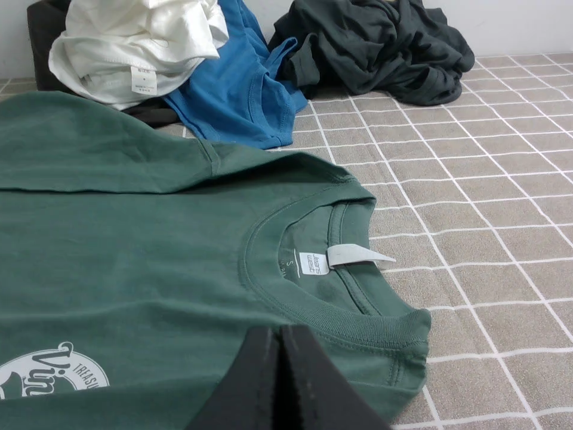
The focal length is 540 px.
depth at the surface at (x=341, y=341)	32.5 centimetres
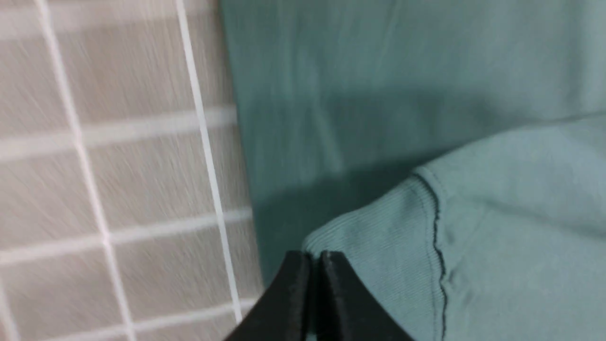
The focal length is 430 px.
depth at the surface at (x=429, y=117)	18.7 centimetres
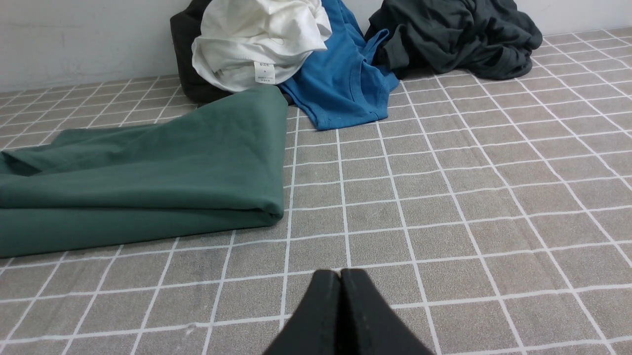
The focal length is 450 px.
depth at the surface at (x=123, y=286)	34.8 centimetres
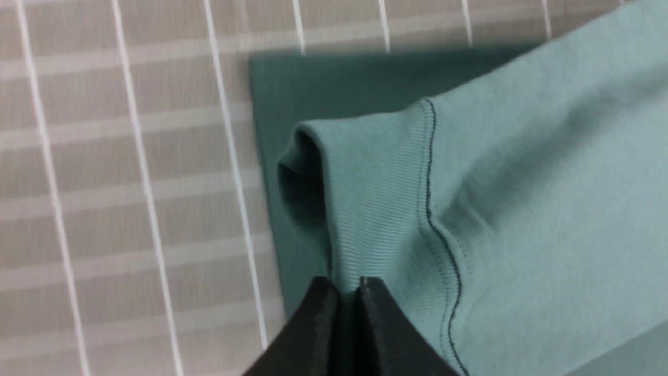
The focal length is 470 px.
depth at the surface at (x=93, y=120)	25.2 centimetres
